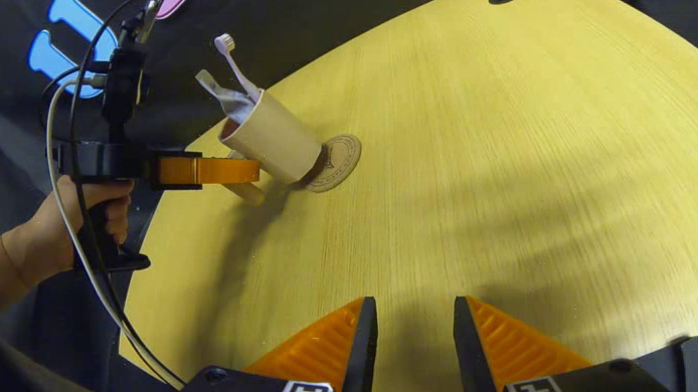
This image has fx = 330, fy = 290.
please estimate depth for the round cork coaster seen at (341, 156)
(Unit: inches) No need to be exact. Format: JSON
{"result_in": 15}
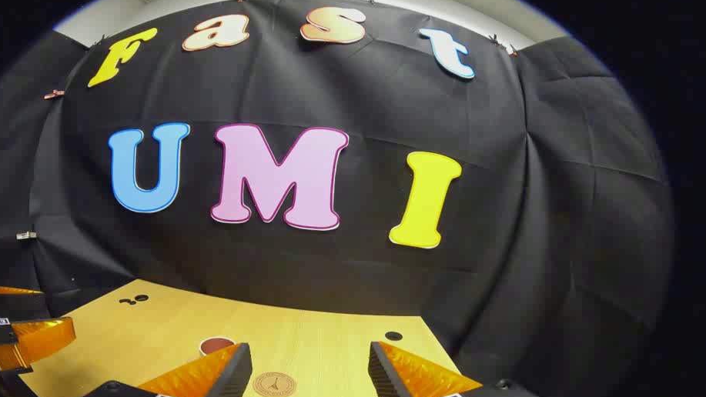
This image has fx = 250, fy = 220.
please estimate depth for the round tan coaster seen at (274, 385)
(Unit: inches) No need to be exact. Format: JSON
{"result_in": 13}
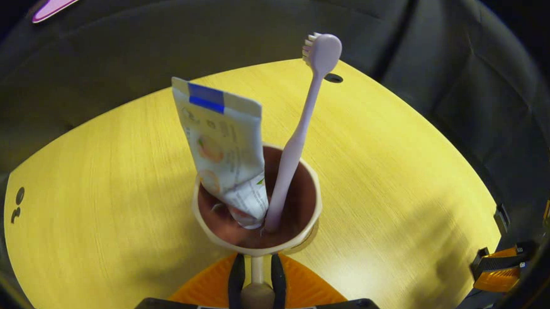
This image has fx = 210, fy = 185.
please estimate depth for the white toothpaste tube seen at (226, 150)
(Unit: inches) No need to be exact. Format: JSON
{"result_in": 3}
